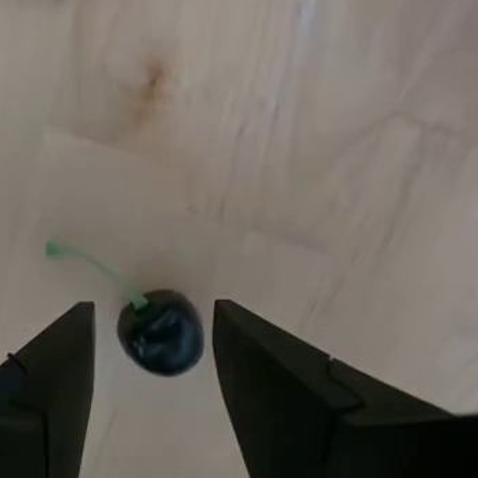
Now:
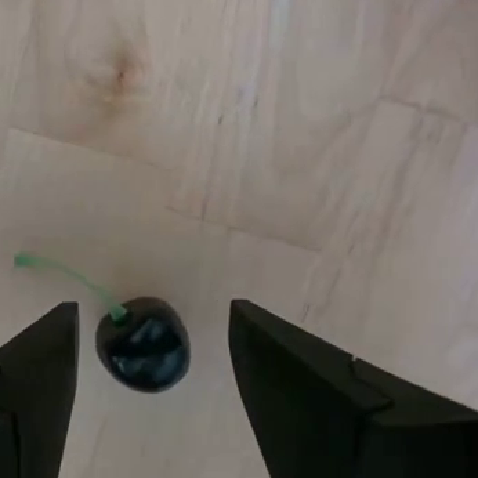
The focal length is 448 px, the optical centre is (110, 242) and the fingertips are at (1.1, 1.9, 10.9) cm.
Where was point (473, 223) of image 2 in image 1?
[470, 235]
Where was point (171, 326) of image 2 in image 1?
[188, 317]
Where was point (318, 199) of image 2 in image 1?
[328, 207]
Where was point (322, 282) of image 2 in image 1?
[328, 282]
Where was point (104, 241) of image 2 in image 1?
[128, 235]
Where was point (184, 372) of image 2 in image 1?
[198, 359]
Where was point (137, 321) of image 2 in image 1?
[156, 311]
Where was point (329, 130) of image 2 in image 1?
[342, 143]
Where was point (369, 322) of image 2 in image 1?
[368, 321]
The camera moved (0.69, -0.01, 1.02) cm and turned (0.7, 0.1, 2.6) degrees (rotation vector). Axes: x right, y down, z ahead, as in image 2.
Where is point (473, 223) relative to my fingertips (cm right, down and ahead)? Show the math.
Same point in image 1: (470, 235)
Lens distortion: small
With the camera's turn undone = (470, 235) rotated by (-0.7, -0.1, -2.6) degrees = (468, 224)
Disparity in x = 468 - 473 = -5 px, too small to triangulate
Depth ≈ 12.3 cm
Right of the camera = (x - centre x) * depth / focal length = (473 - 110) * 12.3 / 448 = 10.0 cm
Down from the camera = (y - centre y) * depth / focal length = (223 - 242) * 12.3 / 448 = -0.5 cm
Offset = (right, down, depth) - fingertips = (10.0, -0.5, 12.3) - (1.1, 1.9, 10.9) = (8.9, -2.4, 1.4) cm
Is that point where the fingertips would close? no
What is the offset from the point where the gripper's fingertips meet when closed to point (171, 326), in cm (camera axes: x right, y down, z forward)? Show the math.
Same point in image 1: (188, 317)
Lens distortion: small
With the camera's turn undone = (188, 317) rotated by (-0.7, -0.1, -2.6) degrees = (191, 319)
Disparity in x = 191 - 171 = 20 px
Pixels from centre = 191 - 110 = 81 px
Depth = (focal length * move right - pixels from centre * move ahead) / disparity = (448 * 0.69 - 81 * 1.02) / 20 = (309.12 - 82.62) / 20 = 226.5 / 20 = 11.3 cm
Right of the camera = (x - centre x) * depth / focal length = (171 - 110) * 11.3 / 448 = 1.5 cm
Down from the camera = (y - centre y) * depth / focal length = (326 - 242) * 11.3 / 448 = 2.1 cm
Offset = (right, down, depth) - fingertips = (1.5, 2.1, 11.3) - (1.1, 1.9, 10.9) = (0.4, 0.2, 0.4) cm
Is that point where the fingertips would close? yes
